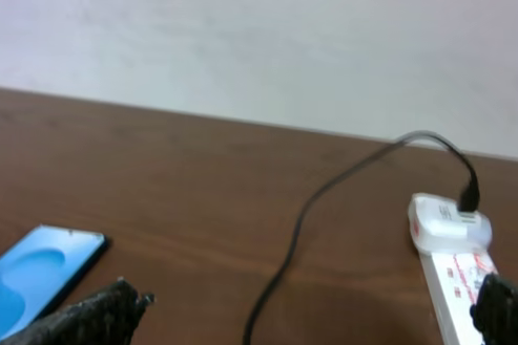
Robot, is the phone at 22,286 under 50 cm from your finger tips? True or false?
True.
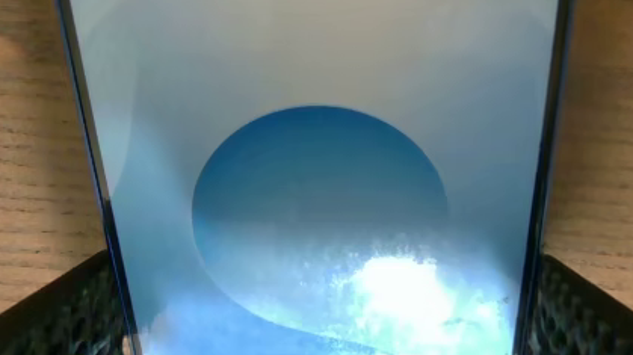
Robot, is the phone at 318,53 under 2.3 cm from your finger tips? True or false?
False.
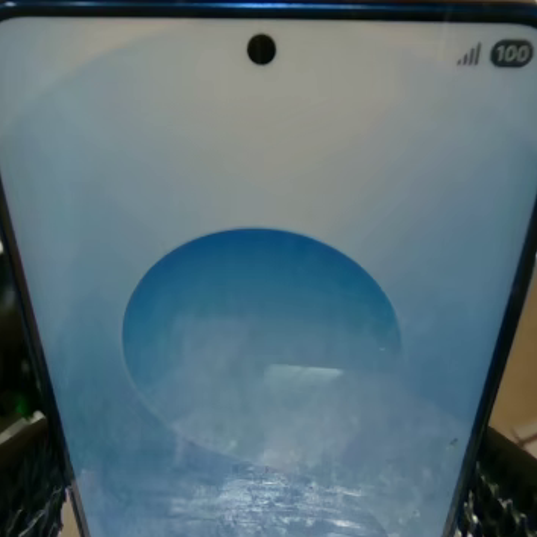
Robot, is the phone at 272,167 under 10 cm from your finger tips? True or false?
True.
